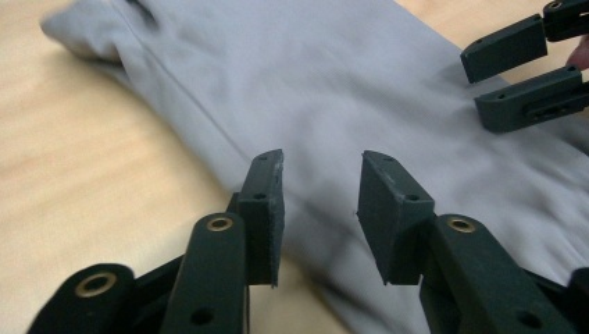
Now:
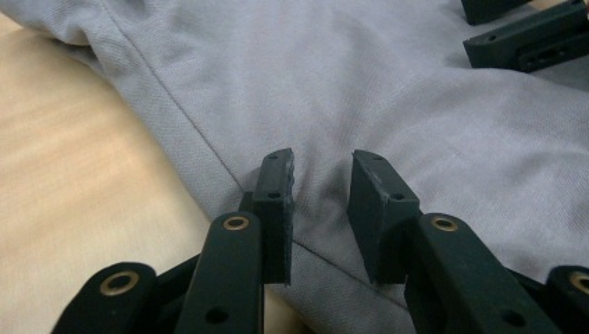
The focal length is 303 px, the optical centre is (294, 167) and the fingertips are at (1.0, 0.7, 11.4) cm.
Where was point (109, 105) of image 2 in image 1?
[130, 112]
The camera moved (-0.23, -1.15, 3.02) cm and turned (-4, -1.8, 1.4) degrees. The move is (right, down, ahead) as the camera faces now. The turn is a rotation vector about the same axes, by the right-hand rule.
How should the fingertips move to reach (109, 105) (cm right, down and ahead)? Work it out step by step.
Same point in image 1: (130, 112)
Lens distortion: small
With the camera's turn undone = (130, 112) rotated by (4, 1.8, -1.4) degrees = (138, 95)
Shift in x = 138 - 109 = 29 px
Pixels from centre = 138 - 294 = -156 px
Depth = (focal length · move right - pixels from centre · move ahead) / shift = (303 · (-0.23) - (-156) · 3.02) / 29 = (-69.69 - (-471.12)) / 29 = 401.43 / 29 = 13.8 cm
Right of the camera = (x - centre x) · depth / focal length = (109 - 294) · 13.8 / 303 = -8.4 cm
Down from the camera = (y - centre y) · depth / focal length = (105 - 167) · 13.8 / 303 = -2.8 cm
Offset = (right, down, depth) - fingertips = (-8.4, -2.8, 13.8) - (1.0, 0.7, 11.4) = (-9.4, -3.5, 2.4) cm
Is that point where the fingertips would close? no
